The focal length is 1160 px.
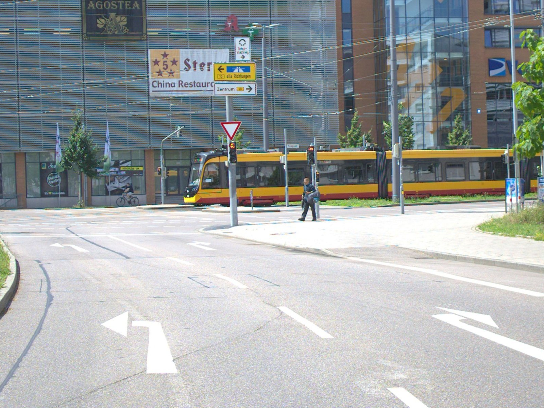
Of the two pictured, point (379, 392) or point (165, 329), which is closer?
point (379, 392)

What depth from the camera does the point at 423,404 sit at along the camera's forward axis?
27.0 ft

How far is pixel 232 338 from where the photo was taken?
39.2ft

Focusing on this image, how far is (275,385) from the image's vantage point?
9101 mm

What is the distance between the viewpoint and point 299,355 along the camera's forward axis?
1067 centimetres

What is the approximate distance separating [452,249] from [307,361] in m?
16.5

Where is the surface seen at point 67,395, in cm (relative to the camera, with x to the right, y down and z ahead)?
(-152, 142, 866)

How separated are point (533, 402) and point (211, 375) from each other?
8.86 feet

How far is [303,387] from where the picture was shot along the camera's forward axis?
29.3ft

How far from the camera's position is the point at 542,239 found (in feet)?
88.3

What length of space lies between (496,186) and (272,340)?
6809 centimetres

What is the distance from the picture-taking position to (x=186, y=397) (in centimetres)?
854

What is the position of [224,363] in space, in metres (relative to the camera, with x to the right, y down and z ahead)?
(-0.42, 1.39, 10.24)

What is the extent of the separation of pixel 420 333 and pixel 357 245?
16.6 m

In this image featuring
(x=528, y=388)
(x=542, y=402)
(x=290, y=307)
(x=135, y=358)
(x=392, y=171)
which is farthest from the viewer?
(x=392, y=171)

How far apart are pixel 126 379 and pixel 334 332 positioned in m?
3.58

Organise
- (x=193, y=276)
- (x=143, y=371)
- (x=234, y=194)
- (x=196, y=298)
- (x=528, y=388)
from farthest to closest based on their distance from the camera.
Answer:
1. (x=234, y=194)
2. (x=193, y=276)
3. (x=196, y=298)
4. (x=143, y=371)
5. (x=528, y=388)

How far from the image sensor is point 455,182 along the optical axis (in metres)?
76.8

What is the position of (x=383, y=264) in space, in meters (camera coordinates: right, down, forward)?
(2.25, 1.22, 23.67)

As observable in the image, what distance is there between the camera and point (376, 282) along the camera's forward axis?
18.9m

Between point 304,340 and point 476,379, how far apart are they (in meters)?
2.75

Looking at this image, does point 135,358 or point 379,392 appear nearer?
point 379,392
